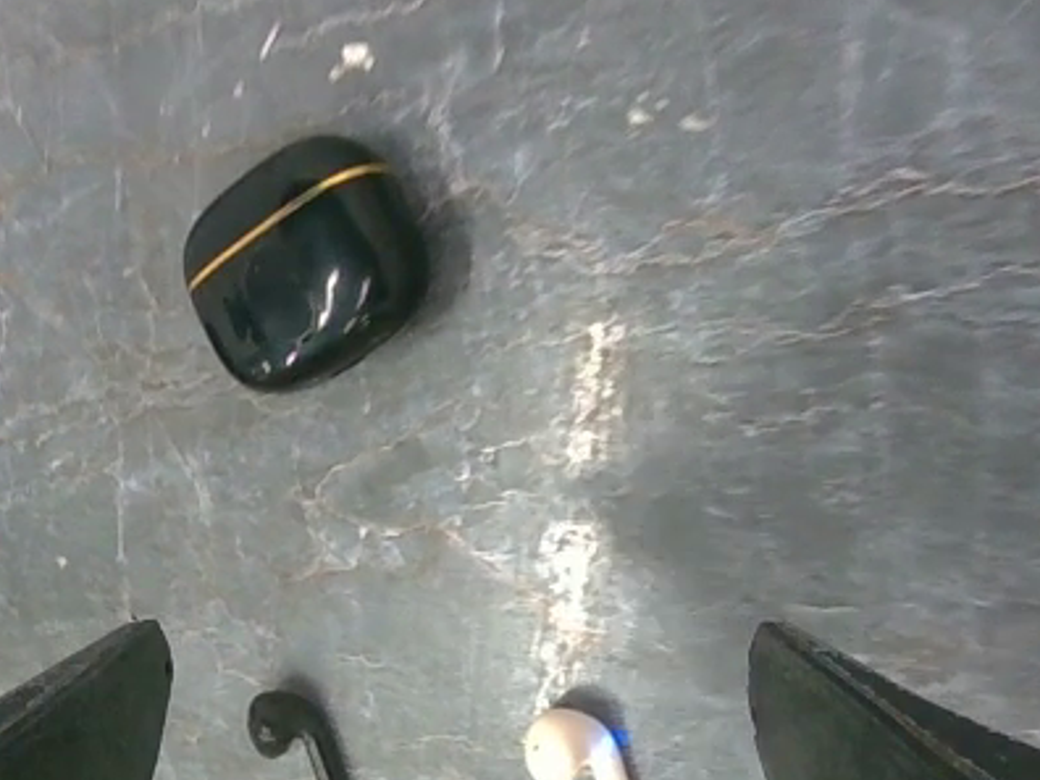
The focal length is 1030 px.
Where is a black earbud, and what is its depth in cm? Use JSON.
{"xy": [279, 715], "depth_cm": 24.3}
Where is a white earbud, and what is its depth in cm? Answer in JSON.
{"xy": [565, 741], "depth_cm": 20.7}
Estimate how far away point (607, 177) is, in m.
0.194
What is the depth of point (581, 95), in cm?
19.4
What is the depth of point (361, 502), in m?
0.232
